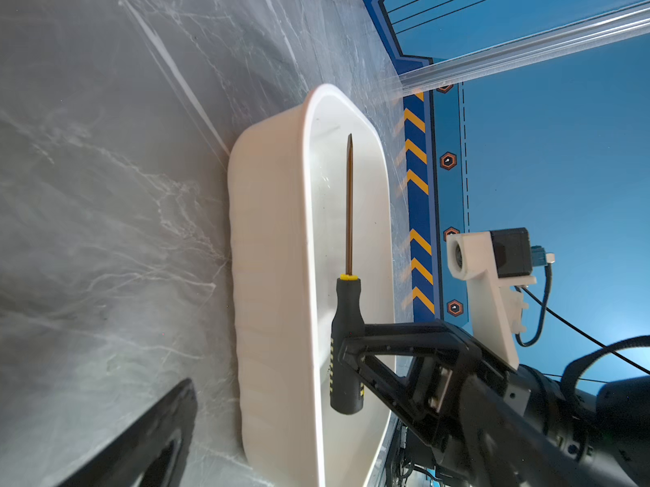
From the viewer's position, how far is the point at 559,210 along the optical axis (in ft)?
2.080

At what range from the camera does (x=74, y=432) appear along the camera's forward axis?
0.339 feet

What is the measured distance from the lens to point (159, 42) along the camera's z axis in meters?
0.135

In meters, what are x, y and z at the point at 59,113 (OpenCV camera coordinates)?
(-0.097, -0.044, 0.101)

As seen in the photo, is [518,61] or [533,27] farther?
[518,61]

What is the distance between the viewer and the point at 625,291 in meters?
0.592

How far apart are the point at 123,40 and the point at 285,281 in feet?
0.404

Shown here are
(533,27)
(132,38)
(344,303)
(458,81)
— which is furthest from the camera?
(458,81)

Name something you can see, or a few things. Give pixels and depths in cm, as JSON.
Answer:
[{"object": "screwdriver", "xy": [347, 303], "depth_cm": 20.4}, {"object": "bin", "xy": [271, 274], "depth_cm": 14.4}]

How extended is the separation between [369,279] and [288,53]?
0.208 meters

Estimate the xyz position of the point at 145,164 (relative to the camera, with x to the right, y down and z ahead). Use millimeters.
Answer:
(-82, -34, 128)

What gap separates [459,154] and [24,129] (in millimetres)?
809

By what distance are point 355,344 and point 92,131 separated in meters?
0.181

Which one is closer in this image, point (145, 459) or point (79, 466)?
point (145, 459)

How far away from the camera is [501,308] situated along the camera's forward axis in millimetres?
176

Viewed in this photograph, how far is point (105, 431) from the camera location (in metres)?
0.112

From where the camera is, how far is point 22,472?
91 mm

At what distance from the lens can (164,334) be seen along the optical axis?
0.134 m
